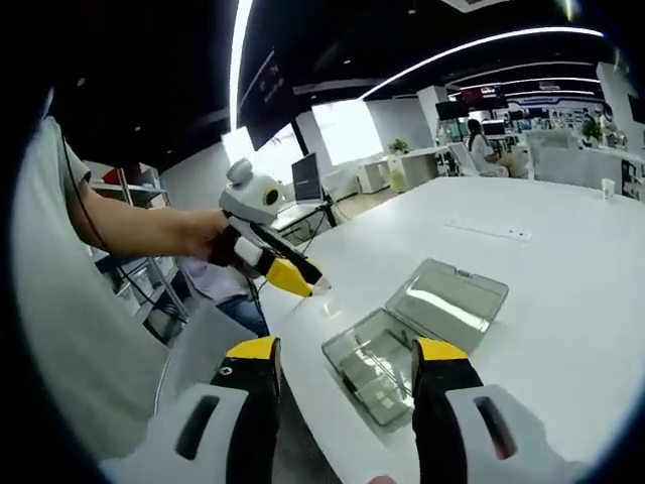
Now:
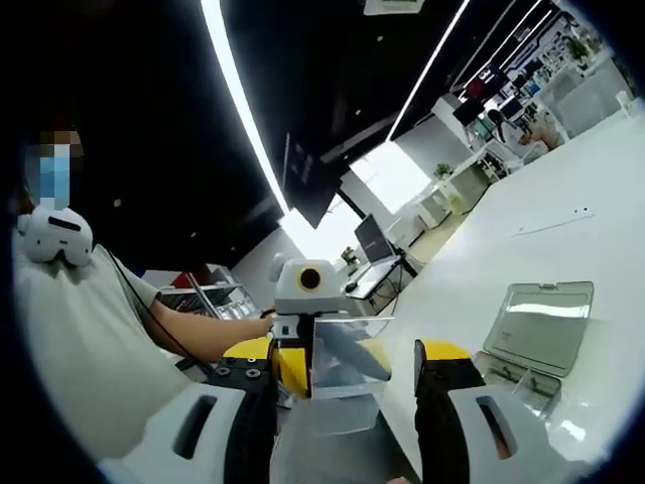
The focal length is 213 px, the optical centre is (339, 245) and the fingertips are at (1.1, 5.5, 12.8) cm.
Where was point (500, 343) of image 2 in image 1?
[403, 308]
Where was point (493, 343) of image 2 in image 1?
[395, 305]
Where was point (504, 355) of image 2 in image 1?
[405, 319]
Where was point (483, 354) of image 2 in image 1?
[383, 312]
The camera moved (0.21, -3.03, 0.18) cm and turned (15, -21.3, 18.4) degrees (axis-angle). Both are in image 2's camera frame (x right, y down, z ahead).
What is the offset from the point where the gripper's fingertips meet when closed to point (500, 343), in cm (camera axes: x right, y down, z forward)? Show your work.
In image 1: (403, 308)
Lens distortion: too large to triangulate
Estimated depth ≈ 22.4 cm
Right of the camera ≈ 24.0 cm
Down from the camera ≈ 14.6 cm
Offset = (right, down, depth) - fingertips = (24.0, 14.6, 22.4) - (1.1, 5.5, 12.8) = (22.9, 9.1, 9.6) cm
Between the fingers? no
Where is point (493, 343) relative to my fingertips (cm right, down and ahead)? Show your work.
In image 1: (395, 305)
Lens distortion: too large to triangulate
Estimated depth ≈ 23.6 cm
Right of the camera ≈ 23.5 cm
Down from the camera ≈ 14.9 cm
Offset = (right, down, depth) - fingertips = (23.5, 14.9, 23.6) - (1.1, 5.5, 12.8) = (22.4, 9.4, 10.8) cm
Between the fingers? no
